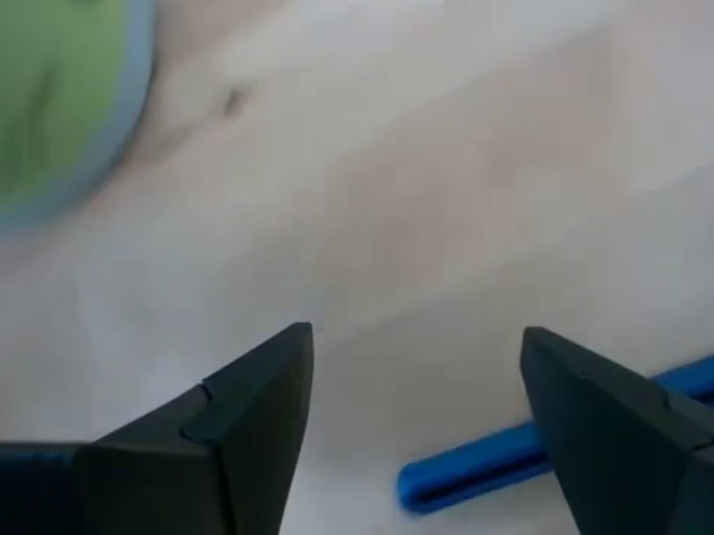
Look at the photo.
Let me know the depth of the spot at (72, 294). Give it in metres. 0.141m.
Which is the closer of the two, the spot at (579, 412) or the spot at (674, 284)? The spot at (579, 412).
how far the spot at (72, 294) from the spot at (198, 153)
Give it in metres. 0.055m.
